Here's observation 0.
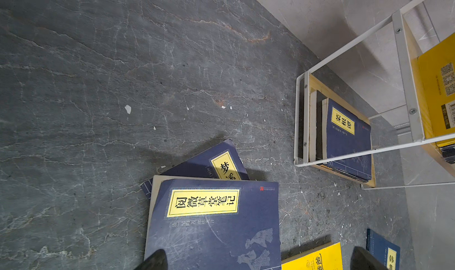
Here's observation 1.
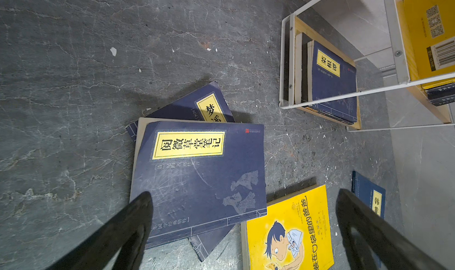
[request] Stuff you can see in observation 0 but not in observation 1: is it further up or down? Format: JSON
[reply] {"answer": "up"}
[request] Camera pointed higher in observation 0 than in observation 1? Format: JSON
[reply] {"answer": "yes"}
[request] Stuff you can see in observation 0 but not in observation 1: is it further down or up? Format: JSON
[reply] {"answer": "up"}
